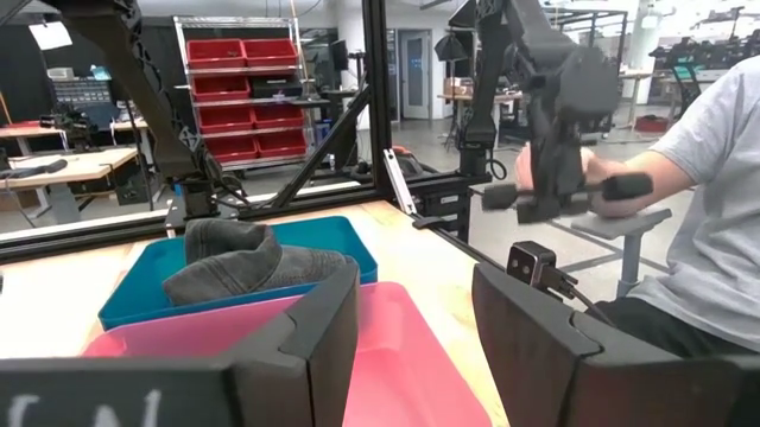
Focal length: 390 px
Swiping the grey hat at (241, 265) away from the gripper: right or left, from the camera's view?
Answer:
Left.
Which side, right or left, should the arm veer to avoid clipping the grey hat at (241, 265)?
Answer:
Right.
